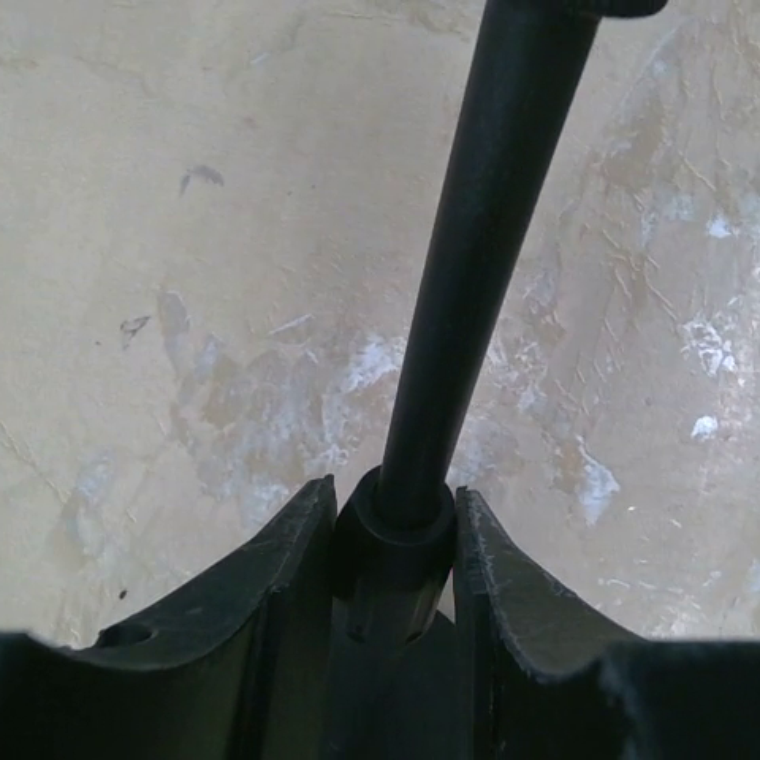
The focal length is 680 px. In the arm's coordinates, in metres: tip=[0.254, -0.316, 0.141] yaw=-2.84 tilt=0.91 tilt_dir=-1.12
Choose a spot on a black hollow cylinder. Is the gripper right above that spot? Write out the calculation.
Black hollow cylinder: pixel (535, 40)
Where the gripper would land: (395, 497)
Gap right in the image ≈ 0.031 m
Gap up in the image ≈ 0.056 m
Image right, in the arm's axes = (cos(yaw), sin(yaw)) = (cos(-2.84), sin(-2.84)) = (-0.955, -0.297)
Image up, in the arm's axes = (-sin(yaw), cos(yaw)) = (0.297, -0.955)
Move = gap right × image right + gap up × image up = 0.031 × (-0.955, -0.297) + 0.056 × (0.297, -0.955) = (-0.013, -0.063) m
Goal = tip + move = (0.254, -0.316) + (-0.013, -0.063) = (0.241, -0.379) m
Length of the move = √((-0.013)² + (-0.063)²) = 0.064 m
Lined up (within 0.02 m)? 0.064 ≥ 0.02, so no
